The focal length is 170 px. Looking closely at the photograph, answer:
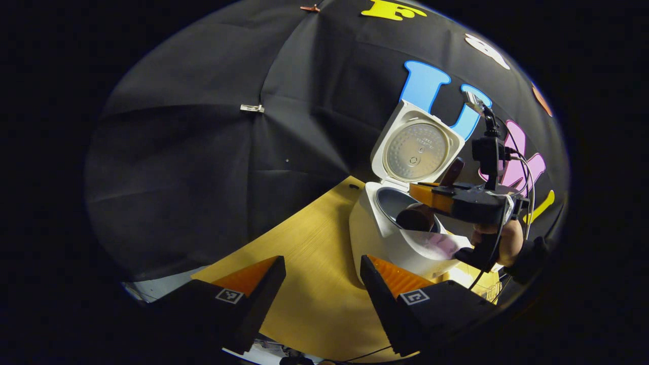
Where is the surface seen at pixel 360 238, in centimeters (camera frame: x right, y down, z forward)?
(7.8, 12.8, 33.3)

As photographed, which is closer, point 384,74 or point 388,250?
point 388,250

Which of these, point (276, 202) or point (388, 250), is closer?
point (388, 250)

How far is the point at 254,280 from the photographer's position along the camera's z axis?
0.09 metres

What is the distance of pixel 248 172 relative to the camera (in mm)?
626

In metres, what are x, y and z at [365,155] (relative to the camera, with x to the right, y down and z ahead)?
(0.172, -0.149, 0.657)

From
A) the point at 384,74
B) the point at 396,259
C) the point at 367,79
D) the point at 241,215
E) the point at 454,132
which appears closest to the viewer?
the point at 396,259

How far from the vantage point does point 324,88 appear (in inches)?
21.62

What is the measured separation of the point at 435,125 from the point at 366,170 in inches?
16.32

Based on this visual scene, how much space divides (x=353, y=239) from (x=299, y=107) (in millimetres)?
588

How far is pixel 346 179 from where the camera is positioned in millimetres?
812

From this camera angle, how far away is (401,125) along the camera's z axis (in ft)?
1.10

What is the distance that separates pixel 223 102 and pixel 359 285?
2.302 ft

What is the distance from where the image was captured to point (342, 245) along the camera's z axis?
387 millimetres

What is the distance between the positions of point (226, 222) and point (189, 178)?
0.30 metres

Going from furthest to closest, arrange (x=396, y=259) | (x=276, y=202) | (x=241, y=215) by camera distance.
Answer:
1. (x=276, y=202)
2. (x=241, y=215)
3. (x=396, y=259)

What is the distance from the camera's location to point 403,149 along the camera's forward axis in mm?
384

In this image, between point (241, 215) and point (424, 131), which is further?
point (241, 215)

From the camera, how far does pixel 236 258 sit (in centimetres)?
24.9

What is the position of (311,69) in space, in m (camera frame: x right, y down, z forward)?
(-0.053, -0.540, 0.498)

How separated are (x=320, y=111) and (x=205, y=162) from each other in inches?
20.04

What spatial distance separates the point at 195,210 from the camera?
0.50 meters

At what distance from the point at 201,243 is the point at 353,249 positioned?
69.7 cm
